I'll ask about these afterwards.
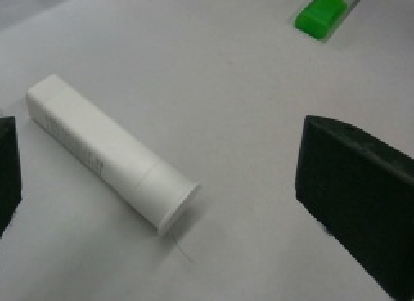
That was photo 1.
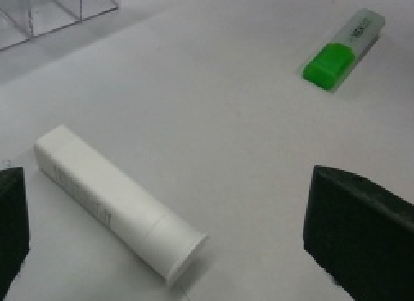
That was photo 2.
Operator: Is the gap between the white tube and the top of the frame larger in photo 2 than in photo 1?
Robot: yes
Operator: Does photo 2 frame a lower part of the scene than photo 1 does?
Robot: no
